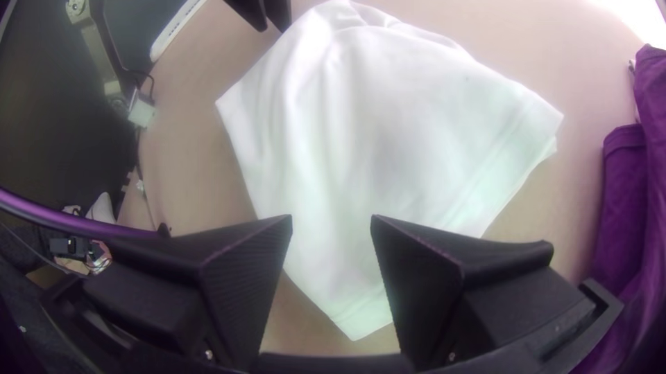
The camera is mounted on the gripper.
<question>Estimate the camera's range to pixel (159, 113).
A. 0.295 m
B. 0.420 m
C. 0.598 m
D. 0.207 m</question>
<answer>B. 0.420 m</answer>
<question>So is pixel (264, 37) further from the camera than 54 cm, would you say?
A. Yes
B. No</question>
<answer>B. No</answer>
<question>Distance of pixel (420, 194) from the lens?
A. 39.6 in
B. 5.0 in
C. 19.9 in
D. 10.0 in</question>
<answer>B. 5.0 in</answer>
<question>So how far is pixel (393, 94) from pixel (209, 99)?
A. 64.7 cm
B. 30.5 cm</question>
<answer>B. 30.5 cm</answer>
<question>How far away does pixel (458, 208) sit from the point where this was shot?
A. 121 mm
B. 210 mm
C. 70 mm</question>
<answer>A. 121 mm</answer>
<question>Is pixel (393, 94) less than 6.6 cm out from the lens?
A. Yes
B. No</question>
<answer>B. No</answer>
